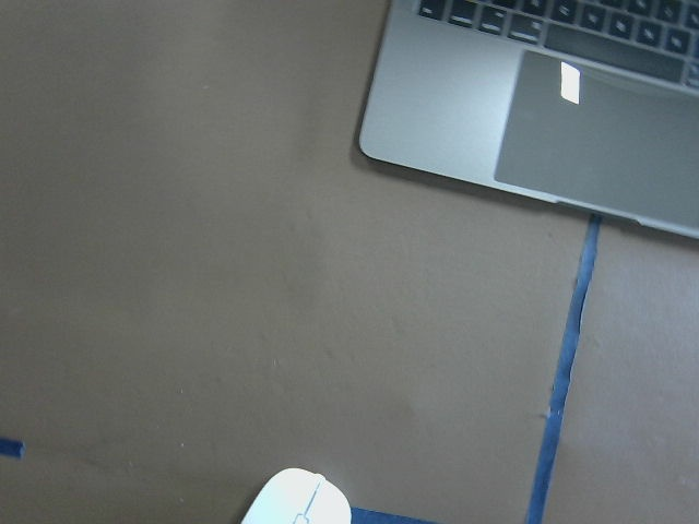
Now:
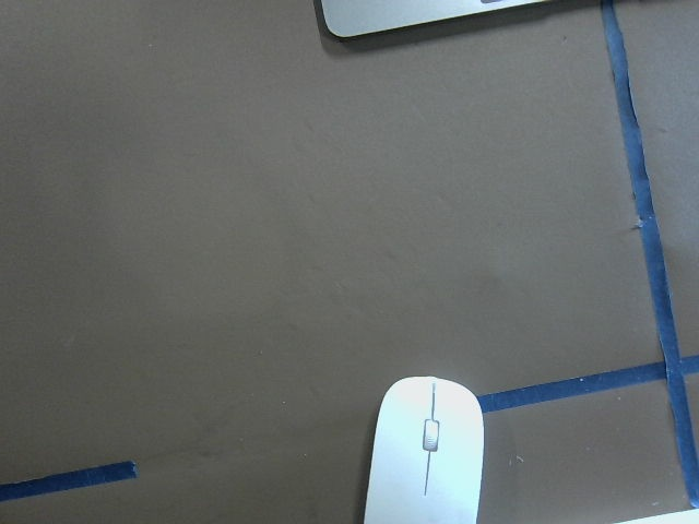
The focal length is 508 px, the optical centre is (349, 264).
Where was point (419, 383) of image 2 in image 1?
[307, 478]
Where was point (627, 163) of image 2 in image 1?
[558, 359]
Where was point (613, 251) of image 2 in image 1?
[517, 428]
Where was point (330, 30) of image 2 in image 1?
[360, 145]
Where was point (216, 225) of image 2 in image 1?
[192, 265]
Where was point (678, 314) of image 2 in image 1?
[549, 504]
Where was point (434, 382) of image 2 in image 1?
[319, 482]
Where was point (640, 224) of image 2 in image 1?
[548, 414]
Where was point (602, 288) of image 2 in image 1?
[495, 456]
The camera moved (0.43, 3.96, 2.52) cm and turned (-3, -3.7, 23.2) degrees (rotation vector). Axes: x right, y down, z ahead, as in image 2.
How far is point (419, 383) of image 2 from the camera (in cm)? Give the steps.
In image 1: (307, 478)
Lens distortion: small
Without the rotation = (307, 478) rotated by (3, 3.7, -23.2) degrees = (420, 441)
Shift in y = 441 − 383 = 58 px
Pixels from centre = 441 − 264 = 177 px
Depth = (focal length × move down − pixels from centre × move ahead) ÷ shift = (508 × 3.96 − 177 × 2.52) ÷ 58 = (2011.68 − 446.04) ÷ 58 = 1565.64 ÷ 58 = 27.0 cm
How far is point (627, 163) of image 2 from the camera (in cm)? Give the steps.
In image 1: (558, 359)
Lens distortion: small
Without the rotation = (558, 359) rotated by (3, 3.7, -23.2) degrees = (612, 236)
Shift in y = 236 − 163 = 73 px
Pixels from centre = 236 − 264 = -28 px
Depth = (focal length × move down − pixels from centre × move ahead) ÷ shift = (508 × 3.96 − (-28) × 2.52) ÷ 73 = (2011.68 − (-70.56)) ÷ 73 = 2082.24 ÷ 73 = 28.5 cm
